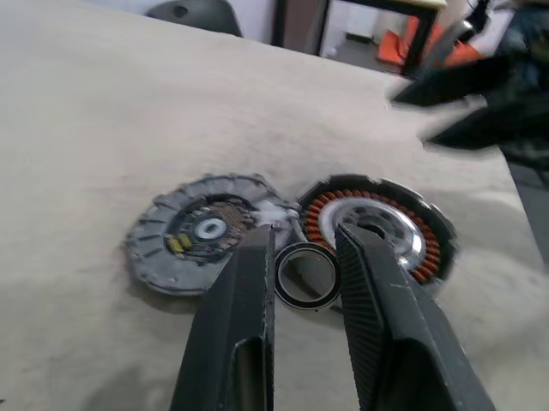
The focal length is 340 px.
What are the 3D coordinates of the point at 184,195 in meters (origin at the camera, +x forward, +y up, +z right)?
(0.206, 0.007, -0.055)

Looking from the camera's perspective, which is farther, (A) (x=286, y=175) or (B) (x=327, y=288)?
(A) (x=286, y=175)

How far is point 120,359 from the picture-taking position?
0.14 metres

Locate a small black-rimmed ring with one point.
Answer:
(307, 275)

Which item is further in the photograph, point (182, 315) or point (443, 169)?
point (443, 169)

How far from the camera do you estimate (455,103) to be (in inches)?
8.43

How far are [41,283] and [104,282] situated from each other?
28 millimetres

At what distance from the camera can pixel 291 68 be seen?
451 millimetres

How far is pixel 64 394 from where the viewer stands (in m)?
0.13

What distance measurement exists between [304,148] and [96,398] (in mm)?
225

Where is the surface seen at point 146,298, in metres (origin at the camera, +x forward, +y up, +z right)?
(0.161, -0.044, -0.062)

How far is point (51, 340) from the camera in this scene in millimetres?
141

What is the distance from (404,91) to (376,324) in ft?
0.61

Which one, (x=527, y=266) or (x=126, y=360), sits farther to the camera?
(x=527, y=266)

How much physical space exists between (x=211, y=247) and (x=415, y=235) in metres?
0.11

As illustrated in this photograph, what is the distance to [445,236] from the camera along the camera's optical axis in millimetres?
186

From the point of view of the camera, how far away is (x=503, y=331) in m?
0.17

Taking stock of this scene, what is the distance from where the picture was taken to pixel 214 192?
0.674 feet
